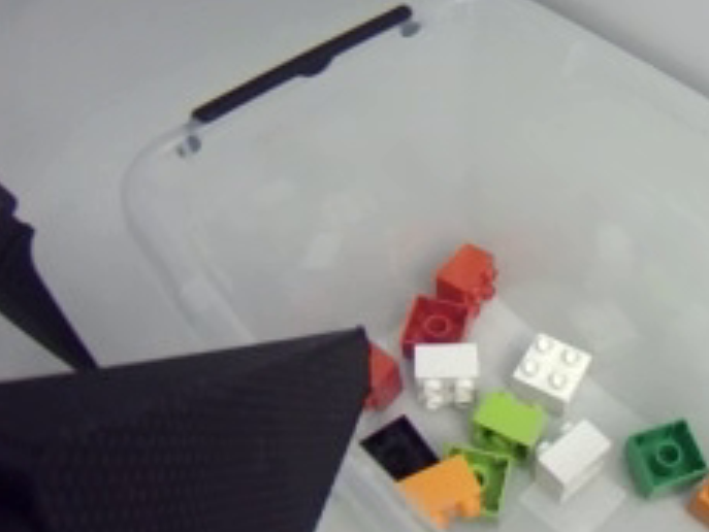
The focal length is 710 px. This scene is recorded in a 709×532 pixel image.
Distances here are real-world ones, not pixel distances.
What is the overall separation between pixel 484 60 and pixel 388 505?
0.712 feet

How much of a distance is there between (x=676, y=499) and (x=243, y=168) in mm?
259

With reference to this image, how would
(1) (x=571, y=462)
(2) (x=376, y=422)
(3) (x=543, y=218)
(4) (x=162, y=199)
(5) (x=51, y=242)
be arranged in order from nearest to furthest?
(4) (x=162, y=199)
(1) (x=571, y=462)
(3) (x=543, y=218)
(2) (x=376, y=422)
(5) (x=51, y=242)

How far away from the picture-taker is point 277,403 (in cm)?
8.2

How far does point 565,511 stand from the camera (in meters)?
0.33

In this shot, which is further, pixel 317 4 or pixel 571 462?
pixel 317 4

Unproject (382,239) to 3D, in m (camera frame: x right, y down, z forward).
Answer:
(0.014, -0.013, 0.360)

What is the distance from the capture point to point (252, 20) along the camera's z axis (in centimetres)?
62.9

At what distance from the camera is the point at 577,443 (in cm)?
31.5

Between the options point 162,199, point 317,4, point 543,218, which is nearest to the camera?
point 162,199

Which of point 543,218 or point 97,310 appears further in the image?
point 97,310

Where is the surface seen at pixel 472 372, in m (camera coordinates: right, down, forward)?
(0.057, 0.053, 0.345)

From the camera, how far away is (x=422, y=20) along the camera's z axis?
11.53 inches

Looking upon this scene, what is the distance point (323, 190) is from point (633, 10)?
1.211 feet

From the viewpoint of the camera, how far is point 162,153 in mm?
263

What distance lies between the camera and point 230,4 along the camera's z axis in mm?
650

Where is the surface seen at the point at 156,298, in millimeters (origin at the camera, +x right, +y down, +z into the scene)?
(-129, 23, 444)

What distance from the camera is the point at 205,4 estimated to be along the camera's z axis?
656 millimetres

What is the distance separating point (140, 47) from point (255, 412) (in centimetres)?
61.5

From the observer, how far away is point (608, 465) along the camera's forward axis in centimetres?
33.6

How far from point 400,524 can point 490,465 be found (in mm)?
176

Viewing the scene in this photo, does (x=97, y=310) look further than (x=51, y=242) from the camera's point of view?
No

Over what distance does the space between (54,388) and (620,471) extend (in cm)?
32.6
